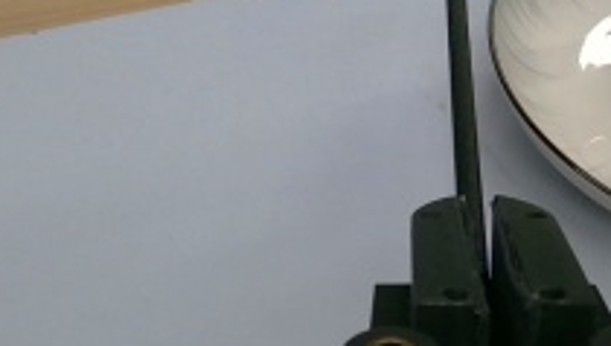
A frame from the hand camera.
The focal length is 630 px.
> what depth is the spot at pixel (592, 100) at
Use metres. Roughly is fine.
It's 0.22 m away.
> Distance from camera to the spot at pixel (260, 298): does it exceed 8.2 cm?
yes
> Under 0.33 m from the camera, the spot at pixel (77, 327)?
yes
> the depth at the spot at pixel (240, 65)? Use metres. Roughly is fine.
Depth: 0.27 m.
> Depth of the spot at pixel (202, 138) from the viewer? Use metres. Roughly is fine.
Roughly 0.24 m from the viewpoint.
